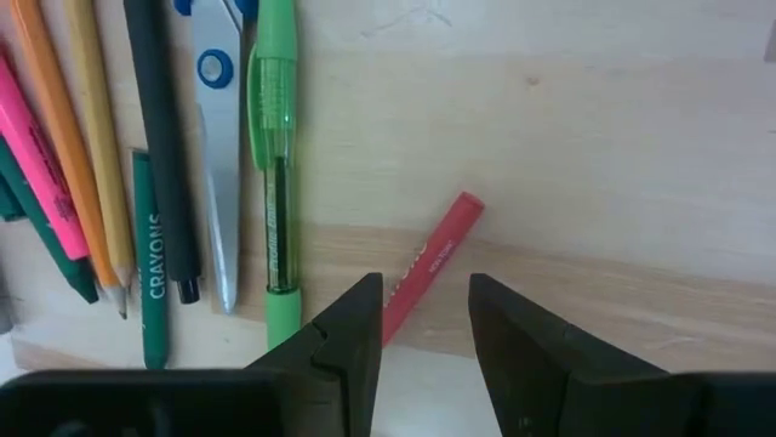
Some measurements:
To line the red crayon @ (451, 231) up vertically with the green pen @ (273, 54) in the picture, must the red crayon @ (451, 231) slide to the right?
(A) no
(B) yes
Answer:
(A)
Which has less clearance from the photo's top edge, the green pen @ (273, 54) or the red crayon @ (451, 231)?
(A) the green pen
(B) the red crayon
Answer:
(A)
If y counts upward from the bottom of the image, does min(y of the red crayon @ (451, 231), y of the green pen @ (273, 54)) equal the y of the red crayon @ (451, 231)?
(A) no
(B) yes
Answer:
(B)
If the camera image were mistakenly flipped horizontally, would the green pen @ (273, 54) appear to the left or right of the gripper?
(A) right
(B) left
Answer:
(A)
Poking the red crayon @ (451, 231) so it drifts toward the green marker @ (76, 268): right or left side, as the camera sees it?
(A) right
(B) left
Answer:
(A)
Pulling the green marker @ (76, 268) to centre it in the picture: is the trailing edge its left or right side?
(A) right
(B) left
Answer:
(B)
